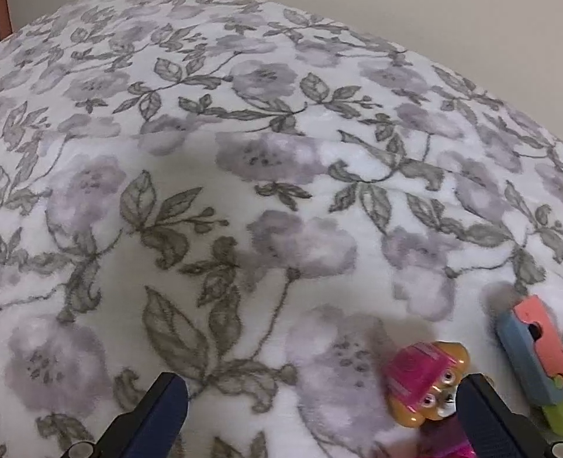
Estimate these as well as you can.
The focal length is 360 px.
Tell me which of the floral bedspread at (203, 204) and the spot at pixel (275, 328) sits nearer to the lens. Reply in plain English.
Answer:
Between the floral bedspread at (203, 204) and the spot at pixel (275, 328), the lens is nearest to the spot at pixel (275, 328).
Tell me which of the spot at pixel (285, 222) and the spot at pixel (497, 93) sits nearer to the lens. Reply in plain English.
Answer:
Between the spot at pixel (285, 222) and the spot at pixel (497, 93), the lens is nearest to the spot at pixel (285, 222).
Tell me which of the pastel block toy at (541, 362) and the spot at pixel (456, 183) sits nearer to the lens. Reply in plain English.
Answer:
Between the pastel block toy at (541, 362) and the spot at pixel (456, 183), the lens is nearest to the pastel block toy at (541, 362).
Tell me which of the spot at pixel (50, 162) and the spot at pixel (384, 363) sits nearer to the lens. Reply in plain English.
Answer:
Between the spot at pixel (50, 162) and the spot at pixel (384, 363), the lens is nearest to the spot at pixel (384, 363).
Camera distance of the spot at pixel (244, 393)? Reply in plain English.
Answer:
The depth of the spot at pixel (244, 393) is 0.164 metres.
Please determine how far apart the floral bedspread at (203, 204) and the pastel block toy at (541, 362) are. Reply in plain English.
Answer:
The pastel block toy at (541, 362) lies at a distance from the floral bedspread at (203, 204) of about 0.234 metres.
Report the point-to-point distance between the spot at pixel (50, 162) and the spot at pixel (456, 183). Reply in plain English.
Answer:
The distance separating the spot at pixel (50, 162) and the spot at pixel (456, 183) is roughly 0.320 metres.
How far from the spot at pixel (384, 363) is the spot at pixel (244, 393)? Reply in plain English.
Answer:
Going straight from the spot at pixel (244, 393) to the spot at pixel (384, 363) covers 0.077 metres.
